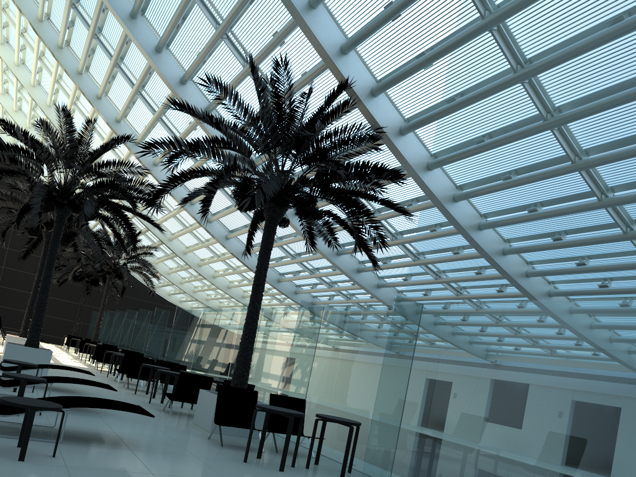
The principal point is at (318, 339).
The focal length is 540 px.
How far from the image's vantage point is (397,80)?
1004 cm

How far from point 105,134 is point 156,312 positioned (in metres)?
8.45

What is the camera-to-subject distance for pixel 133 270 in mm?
27333

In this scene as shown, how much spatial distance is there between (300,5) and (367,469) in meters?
8.28

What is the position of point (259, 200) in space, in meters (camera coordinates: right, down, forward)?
(-0.91, -2.16, 8.43)

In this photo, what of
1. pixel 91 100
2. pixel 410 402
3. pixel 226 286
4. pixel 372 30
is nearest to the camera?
pixel 410 402

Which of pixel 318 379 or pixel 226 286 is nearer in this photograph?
pixel 318 379

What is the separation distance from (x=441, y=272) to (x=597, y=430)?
36.2 ft

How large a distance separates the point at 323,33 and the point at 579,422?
331 inches

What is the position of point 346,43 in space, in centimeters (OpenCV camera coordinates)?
(54, -553, 1011)

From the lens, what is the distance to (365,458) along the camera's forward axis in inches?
294

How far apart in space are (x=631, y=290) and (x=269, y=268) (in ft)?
45.3

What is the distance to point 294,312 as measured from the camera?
37.3ft

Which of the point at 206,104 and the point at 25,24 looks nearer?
the point at 206,104

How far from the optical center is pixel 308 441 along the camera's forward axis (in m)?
9.82

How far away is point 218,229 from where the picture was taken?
71.6 feet

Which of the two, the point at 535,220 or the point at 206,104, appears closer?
the point at 535,220

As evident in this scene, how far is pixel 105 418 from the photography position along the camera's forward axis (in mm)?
8606

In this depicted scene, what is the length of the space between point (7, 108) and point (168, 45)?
746 inches

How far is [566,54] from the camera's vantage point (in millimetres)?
7778

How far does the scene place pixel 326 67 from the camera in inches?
429

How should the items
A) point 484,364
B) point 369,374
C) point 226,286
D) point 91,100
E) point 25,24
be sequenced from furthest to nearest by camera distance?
point 226,286 > point 25,24 > point 91,100 > point 369,374 > point 484,364

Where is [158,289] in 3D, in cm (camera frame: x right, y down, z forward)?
(-1142, -354, 3866)
